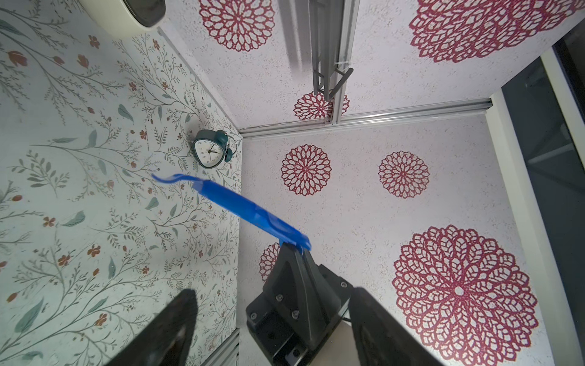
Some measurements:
Input: Is the surface at (495, 77) more than 200 centimeters from where the picture was taken?
Output: no
Input: Along the camera's viewing axis, how much farther is the surface at (261, 183) than the surface at (205, 22)?
Output: 39.8 centimeters
Input: Find the depth of the surface at (321, 315).
Output: 15.4 centimeters
Input: If you stretched a string from the surface at (261, 183) straight to the surface at (321, 315), how long would it be?
Output: 72.8 centimeters
Input: Is the surface at (391, 219) less than 110 centimeters away from where the picture was taken?
Output: yes
Input: Camera distance of the surface at (387, 144)?
Output: 81.1 centimeters
Input: What's the distance from my viewpoint to the surface at (76, 299)?
Output: 26.5 centimeters
